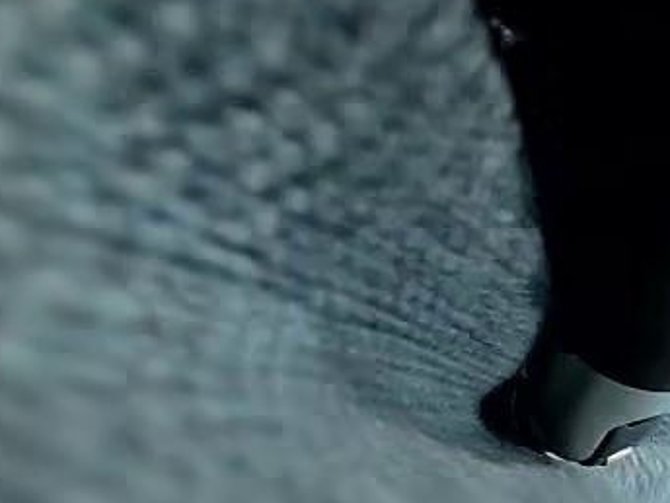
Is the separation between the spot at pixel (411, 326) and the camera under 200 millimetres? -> yes
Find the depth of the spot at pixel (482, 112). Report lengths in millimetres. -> I'd estimate 67 millimetres.
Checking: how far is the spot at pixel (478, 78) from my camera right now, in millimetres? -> About 65 millimetres.
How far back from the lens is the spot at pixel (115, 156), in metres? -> Estimated at 0.051 metres.
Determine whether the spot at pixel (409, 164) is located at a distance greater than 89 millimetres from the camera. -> no
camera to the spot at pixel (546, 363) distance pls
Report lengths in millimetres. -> The camera is 78 millimetres from the spot at pixel (546, 363).
